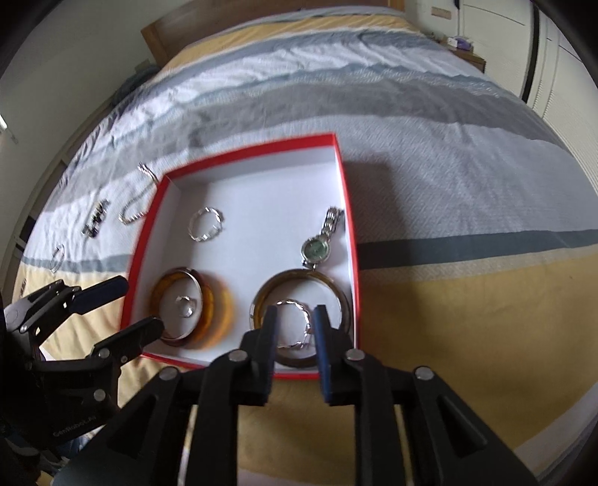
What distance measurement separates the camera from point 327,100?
11.64 inches

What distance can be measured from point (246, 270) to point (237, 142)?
0.621ft

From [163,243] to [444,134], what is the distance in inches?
14.46

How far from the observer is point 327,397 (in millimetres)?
65

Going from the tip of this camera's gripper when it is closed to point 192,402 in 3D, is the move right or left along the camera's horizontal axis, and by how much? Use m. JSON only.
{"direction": "left", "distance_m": 0.037}

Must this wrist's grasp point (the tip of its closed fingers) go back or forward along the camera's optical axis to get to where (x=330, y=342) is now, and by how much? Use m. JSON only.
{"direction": "back", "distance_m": 0.041}

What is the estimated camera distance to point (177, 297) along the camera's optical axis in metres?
0.198

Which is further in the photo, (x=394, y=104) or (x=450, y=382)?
(x=394, y=104)

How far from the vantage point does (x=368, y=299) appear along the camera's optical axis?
161 mm

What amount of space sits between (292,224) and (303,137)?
0.087 meters

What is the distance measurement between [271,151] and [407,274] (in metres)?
0.173

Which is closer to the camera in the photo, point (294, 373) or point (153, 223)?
point (294, 373)

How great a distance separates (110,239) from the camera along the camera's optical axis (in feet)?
0.848

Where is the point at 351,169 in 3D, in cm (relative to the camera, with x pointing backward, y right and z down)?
(-21.7, 5.6, -8.2)

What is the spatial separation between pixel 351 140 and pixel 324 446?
0.950 feet

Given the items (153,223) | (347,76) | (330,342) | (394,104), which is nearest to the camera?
(330,342)

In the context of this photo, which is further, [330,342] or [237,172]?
[237,172]

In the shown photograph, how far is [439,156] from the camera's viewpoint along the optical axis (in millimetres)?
202

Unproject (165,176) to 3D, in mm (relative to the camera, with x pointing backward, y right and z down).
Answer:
(-235, -159, -91)

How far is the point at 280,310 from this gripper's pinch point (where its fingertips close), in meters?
0.048

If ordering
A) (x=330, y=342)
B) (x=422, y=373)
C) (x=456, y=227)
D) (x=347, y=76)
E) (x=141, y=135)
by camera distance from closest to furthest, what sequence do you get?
(x=422, y=373)
(x=330, y=342)
(x=456, y=227)
(x=347, y=76)
(x=141, y=135)

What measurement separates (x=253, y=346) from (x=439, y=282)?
0.476ft

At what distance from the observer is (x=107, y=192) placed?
334 mm

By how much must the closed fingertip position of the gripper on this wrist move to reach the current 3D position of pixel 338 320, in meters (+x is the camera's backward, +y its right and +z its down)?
(-0.031, 0.030, 0.014)

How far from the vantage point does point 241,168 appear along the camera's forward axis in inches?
9.34

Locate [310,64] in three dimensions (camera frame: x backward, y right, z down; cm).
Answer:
(-41.7, 3.3, -45.2)

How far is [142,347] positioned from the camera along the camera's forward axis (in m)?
0.110
